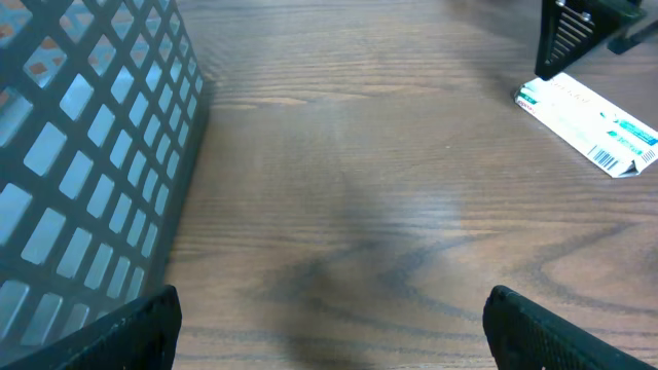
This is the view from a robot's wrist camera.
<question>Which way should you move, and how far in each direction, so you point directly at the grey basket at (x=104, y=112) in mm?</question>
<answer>140 to the left, then 23 up</answer>
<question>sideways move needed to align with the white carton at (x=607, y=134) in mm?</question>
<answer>260 to the right</answer>
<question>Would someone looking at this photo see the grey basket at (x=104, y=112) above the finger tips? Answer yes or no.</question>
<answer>yes</answer>
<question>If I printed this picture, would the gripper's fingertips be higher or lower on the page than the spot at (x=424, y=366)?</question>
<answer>higher</answer>
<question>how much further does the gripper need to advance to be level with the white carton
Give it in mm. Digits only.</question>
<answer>233</answer>
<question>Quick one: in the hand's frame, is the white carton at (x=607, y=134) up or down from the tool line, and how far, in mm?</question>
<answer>21 down</answer>
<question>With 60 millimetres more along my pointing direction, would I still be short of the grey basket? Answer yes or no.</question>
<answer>yes</answer>
